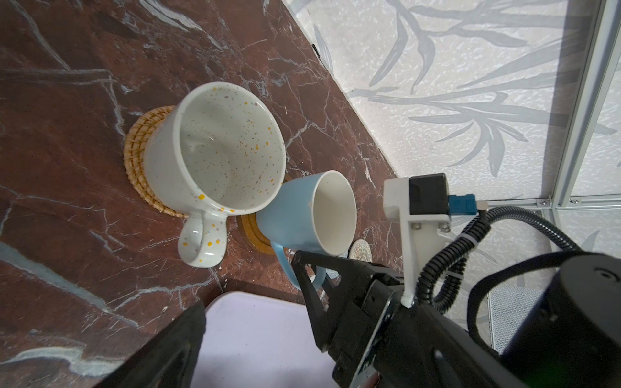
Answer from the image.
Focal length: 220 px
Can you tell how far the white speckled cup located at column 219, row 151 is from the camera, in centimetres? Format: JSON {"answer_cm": 23.7}
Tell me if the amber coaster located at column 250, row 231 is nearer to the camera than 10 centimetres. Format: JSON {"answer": false}
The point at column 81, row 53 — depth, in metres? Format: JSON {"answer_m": 0.174}
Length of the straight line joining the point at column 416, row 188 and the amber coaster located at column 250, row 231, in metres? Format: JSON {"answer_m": 0.189}
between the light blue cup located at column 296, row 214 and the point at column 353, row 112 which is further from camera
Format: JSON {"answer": "point at column 353, row 112"}
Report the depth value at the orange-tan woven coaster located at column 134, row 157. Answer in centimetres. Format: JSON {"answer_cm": 19.0}
